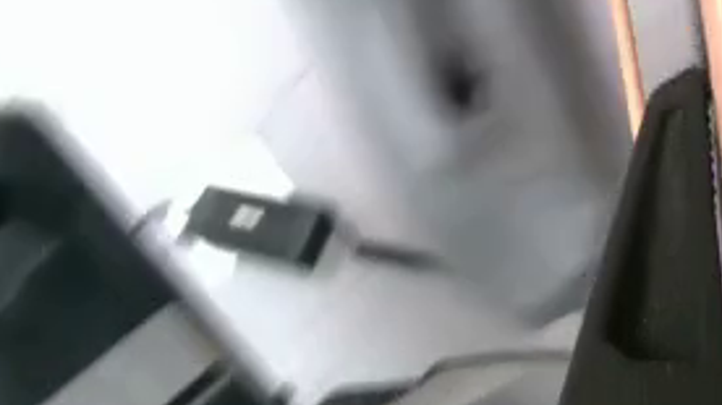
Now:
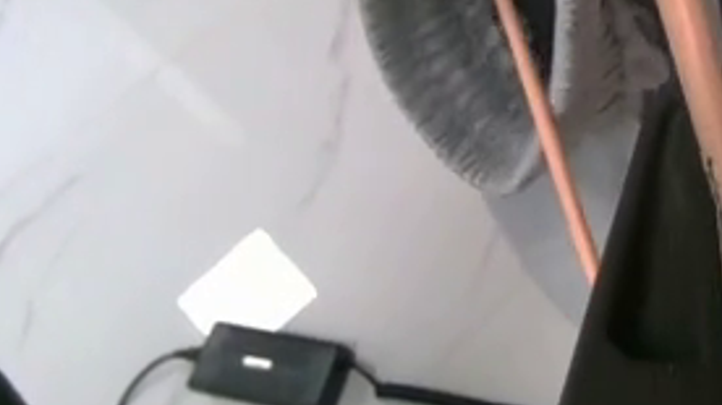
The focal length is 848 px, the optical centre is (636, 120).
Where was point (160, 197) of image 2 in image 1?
[163, 66]
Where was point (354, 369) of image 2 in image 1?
[334, 232]
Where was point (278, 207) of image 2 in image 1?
[273, 82]
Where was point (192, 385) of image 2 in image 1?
[187, 231]
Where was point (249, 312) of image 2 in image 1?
[242, 173]
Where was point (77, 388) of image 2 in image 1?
hidden
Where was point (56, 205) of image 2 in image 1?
[63, 67]
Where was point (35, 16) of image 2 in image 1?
out of view
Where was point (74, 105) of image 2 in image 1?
out of view
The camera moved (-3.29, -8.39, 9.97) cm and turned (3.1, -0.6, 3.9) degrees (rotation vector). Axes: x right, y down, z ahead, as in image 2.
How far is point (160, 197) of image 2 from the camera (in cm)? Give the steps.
In image 1: (163, 66)
Lens distortion: small
Without the rotation = (163, 66) rotated by (-3.1, 0.6, -3.9) degrees = (174, 144)
Disparity in y = 144 - 197 = -53 px
Pixels from centre = 144 - 120 = 24 px
Depth = (focal length * move down - pixels from centre * move ahead) / disparity = (848 * (-8.39) - 24 * 9.97) / (-53) = (-7114.72 - 239.28) / (-53) = -7354 / (-53) = 138.8 cm
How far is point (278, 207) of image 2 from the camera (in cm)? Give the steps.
In image 1: (273, 82)
Lens distortion: small
Without the rotation = (273, 82) rotated by (-3.1, 0.6, -3.9) degrees = (283, 152)
Disparity in y = 152 - 207 = -55 px
Pixels from centre = 152 - 120 = 32 px
Depth = (focal length * move down - pixels from centre * move ahead) / disparity = (848 * (-8.39) - 32 * 9.97) / (-55) = (-7114.72 - 319.04) / (-55) = -7433.76 / (-55) = 135.2 cm
